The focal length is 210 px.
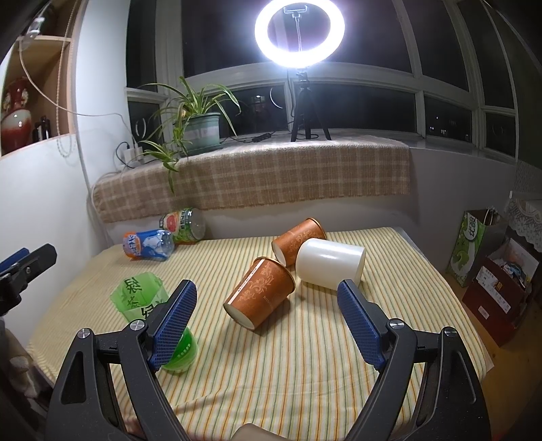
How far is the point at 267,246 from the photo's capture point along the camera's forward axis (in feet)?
1.444

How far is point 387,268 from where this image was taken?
1.053ft

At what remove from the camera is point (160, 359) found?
0.064 metres

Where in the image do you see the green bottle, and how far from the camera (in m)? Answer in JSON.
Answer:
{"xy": [144, 299], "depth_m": 0.195}

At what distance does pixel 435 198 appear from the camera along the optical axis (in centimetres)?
45.3

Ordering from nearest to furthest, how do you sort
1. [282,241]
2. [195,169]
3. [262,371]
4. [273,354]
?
[262,371], [273,354], [282,241], [195,169]

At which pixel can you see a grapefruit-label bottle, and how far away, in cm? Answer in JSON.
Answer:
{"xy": [183, 222], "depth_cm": 44.7}

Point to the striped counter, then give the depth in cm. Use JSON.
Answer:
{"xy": [305, 366], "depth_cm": 19.6}

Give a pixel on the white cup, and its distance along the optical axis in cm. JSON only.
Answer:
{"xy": [330, 265], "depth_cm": 27.4}

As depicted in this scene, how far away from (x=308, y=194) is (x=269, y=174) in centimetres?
10.3

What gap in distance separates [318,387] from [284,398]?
38 mm

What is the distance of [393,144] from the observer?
0.407 m

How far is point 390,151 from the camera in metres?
0.409

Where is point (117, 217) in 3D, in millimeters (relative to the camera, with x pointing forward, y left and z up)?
(528, 465, 23)

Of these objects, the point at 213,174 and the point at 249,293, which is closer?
the point at 249,293

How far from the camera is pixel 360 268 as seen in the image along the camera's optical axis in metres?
0.269

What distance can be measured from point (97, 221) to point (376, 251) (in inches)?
31.63

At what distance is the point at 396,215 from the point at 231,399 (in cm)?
54.6

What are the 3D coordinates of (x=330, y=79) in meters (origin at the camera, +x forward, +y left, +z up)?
(0.945, -0.364, 0.836)

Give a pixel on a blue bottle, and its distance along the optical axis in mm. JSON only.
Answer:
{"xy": [147, 244], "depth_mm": 405}

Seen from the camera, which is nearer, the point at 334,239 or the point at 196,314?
the point at 196,314

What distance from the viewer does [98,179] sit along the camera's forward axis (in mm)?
519
